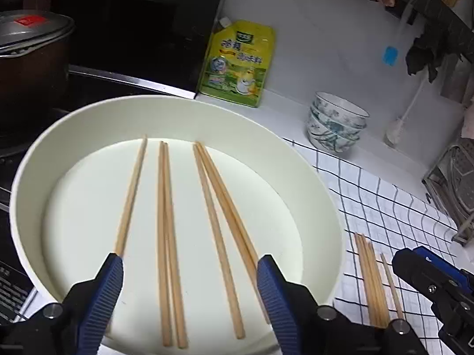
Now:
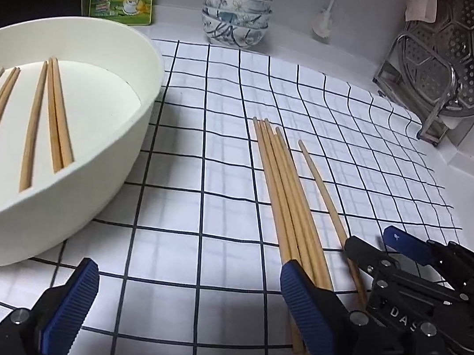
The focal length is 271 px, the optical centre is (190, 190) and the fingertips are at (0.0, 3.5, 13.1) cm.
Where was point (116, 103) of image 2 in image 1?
[277, 217]
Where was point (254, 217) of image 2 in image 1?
[359, 315]
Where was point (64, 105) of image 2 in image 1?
[233, 206]
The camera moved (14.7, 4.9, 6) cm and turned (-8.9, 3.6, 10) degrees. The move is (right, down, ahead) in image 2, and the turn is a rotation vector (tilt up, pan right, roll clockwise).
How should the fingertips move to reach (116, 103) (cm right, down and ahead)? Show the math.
Same point in image 1: (277, 217)
Lens distortion: small
Corrected for the turn = (277, 217) rotated by (8.9, -3.6, -10) degrees = (258, 161)
Parallax in x = 258 - 116 = 142 px
Pixels from centre = 258 - 190 = 68 px
Depth = (focal length * move right - pixels from centre * move ahead) / parallax = (271 * 14.7 - 68 * 6) / 142 = (3983.7 - 408) / 142 = 3575.7 / 142 = 25.2 cm
Right of the camera: about -7.3 cm
Down from the camera: about -8.6 cm
Offset = (right, down, depth) - fingertips = (-7.3, -8.6, 25.2) - (0.0, 3.5, 13.1) = (-7.3, -12.1, 12.1) cm
Is that point where the fingertips would close? no
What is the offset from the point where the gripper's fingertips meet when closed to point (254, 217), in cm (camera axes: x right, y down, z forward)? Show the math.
Same point in image 1: (359, 315)
Lens distortion: too large to triangulate
Estimated depth: about 21.4 cm
Right of the camera: about 5.2 cm
Down from the camera: about 2.2 cm
Offset = (right, down, depth) - fingertips = (5.2, 2.2, 21.4) - (0.0, 3.5, 13.1) = (5.2, -1.3, 8.3) cm
Is that point where the fingertips would close? no
